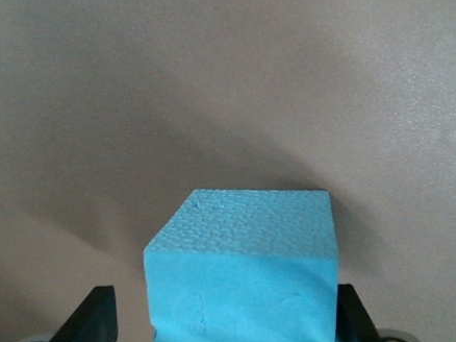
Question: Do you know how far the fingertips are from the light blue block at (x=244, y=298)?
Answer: 5.8 centimetres

